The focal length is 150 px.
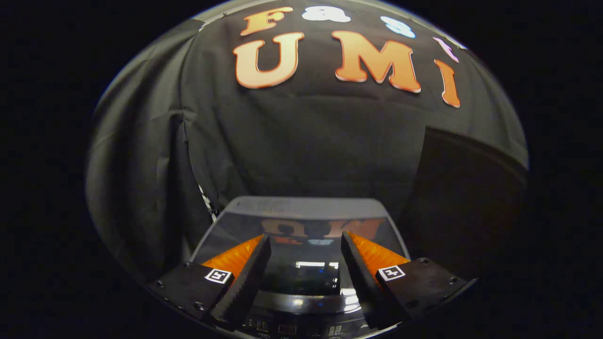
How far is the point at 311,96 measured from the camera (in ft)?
1.727

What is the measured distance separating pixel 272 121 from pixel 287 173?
0.857 ft

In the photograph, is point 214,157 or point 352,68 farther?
point 214,157

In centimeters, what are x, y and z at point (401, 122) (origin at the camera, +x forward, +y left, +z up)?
(52.1, -40.6, 24.1)

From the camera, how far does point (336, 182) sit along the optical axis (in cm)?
63.9

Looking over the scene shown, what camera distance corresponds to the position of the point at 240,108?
57.2cm

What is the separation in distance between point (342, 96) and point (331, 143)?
227mm

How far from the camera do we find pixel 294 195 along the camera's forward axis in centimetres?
68.2

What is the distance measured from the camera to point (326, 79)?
1.600 ft

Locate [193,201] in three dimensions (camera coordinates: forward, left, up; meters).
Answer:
(0.606, 0.578, -0.173)

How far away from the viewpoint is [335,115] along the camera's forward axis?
0.546 m

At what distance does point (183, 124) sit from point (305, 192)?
70.7 cm

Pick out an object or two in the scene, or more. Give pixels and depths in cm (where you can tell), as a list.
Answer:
- grey washing machine (301,207)
- draped black cloth wall (306,141): 59.7 cm

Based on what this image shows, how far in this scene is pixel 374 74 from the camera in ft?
1.470

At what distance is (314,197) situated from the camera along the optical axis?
673 millimetres

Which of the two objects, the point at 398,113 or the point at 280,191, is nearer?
the point at 398,113

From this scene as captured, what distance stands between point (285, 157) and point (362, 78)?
0.505 m
